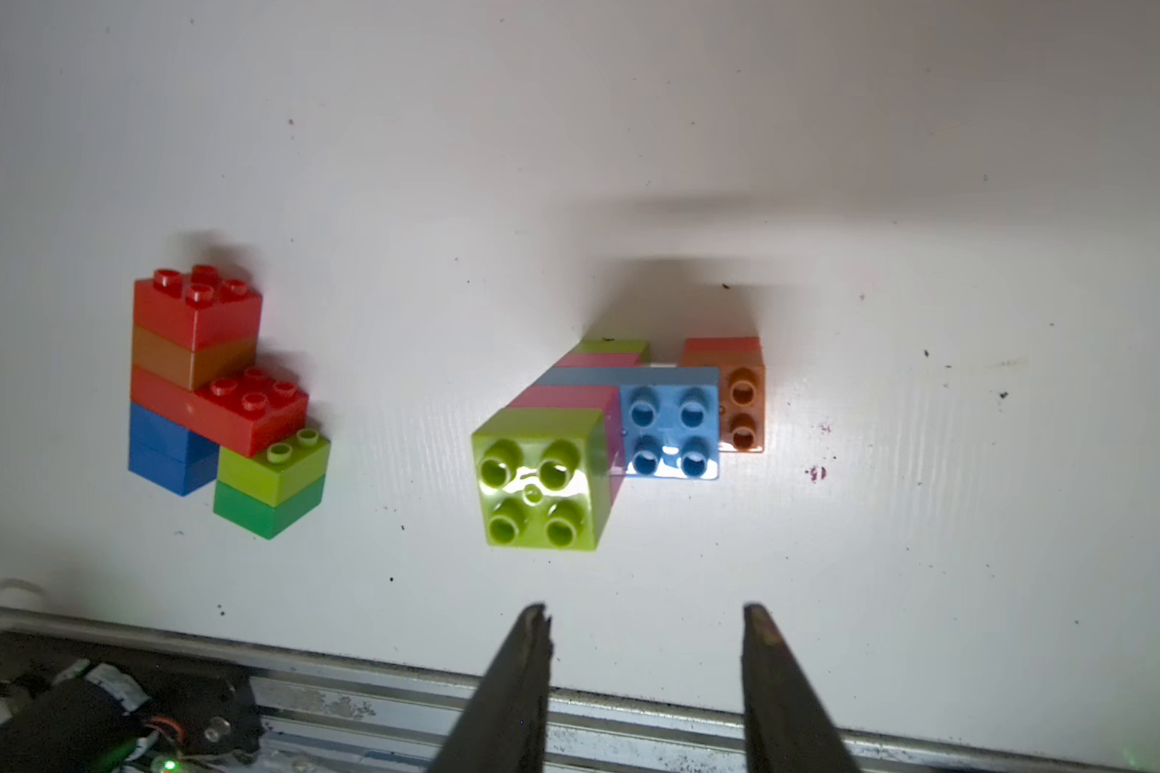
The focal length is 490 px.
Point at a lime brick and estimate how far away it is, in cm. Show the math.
Location: (286, 468)
Edge pixels: (270, 446), (284, 502)
Size in the image = sqrt((284 - 270)^2 + (502 - 446)^2) = 58 px
True size: about 2.6 cm
Depth = focal length * true size / size in the image = 490 * 2.6 / 58 = 22.0 cm
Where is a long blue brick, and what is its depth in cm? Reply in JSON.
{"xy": [155, 431], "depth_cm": 23.1}
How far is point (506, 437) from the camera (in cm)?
12.9
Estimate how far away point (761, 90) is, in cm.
18.3
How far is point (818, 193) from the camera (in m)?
0.19
